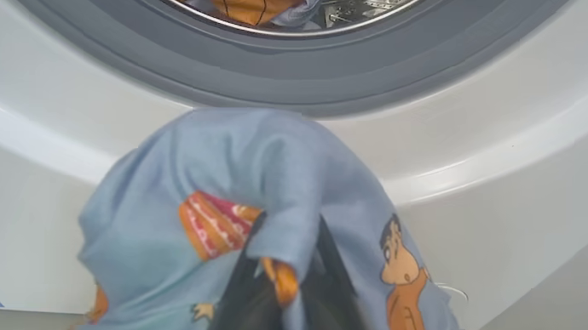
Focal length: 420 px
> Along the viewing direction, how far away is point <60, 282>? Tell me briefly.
Point <60, 282> appears at a camera distance of 32.1 cm.
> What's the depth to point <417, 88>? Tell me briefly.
The estimated depth of point <417, 88> from the camera is 21.9 cm.
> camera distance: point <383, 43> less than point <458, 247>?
yes
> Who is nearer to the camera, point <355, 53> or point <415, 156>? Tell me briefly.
Of point <355, 53> and point <415, 156>, the one in front from the camera's view is point <355, 53>.
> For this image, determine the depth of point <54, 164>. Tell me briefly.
Point <54, 164> has a depth from the camera of 22.4 cm.
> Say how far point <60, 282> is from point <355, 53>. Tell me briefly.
The distance of point <60, 282> from point <355, 53> is about 27.5 cm.
